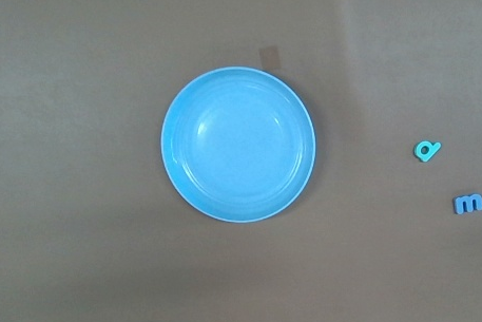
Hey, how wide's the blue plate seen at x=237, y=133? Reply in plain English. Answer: For the blue plate seen at x=237, y=133, the width is 7.7 inches.
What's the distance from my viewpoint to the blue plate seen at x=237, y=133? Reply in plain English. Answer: The estimated depth of the blue plate seen at x=237, y=133 from the camera is 21.3 inches.
